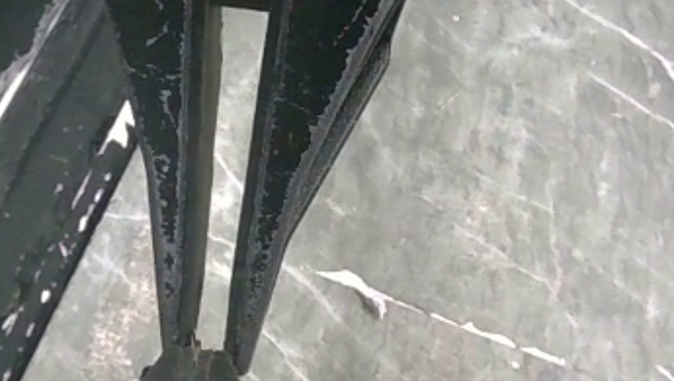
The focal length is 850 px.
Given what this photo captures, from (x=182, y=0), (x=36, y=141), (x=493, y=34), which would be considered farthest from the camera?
(x=493, y=34)

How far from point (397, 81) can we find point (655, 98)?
0.12m

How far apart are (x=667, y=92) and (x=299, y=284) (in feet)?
0.66

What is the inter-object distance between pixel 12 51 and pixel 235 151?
12.2cm

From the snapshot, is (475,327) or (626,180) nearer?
(475,327)

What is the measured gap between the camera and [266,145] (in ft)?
0.46

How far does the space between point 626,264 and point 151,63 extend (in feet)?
1.00

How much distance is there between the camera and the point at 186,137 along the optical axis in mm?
140

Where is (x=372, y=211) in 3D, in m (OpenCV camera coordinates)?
(0.015, 0.010, 0.392)

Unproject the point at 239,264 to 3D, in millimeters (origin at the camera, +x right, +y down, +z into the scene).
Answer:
(-18, 13, 149)

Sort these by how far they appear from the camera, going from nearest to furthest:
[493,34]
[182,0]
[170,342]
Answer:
[182,0] < [170,342] < [493,34]

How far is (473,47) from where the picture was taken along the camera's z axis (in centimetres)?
43.2

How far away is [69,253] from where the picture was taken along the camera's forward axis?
0.37 meters

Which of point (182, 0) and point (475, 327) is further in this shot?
point (475, 327)

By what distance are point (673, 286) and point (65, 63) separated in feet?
0.98

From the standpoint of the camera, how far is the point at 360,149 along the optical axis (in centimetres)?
40.4

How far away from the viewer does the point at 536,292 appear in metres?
0.38

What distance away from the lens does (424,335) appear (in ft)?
1.21

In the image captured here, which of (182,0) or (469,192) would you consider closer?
(182,0)

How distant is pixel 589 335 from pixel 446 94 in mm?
129

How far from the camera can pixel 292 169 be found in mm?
141

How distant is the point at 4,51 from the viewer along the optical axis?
15.93 inches

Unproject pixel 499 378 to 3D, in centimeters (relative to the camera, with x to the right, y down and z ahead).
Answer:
(6.7, 8.0, 36.4)
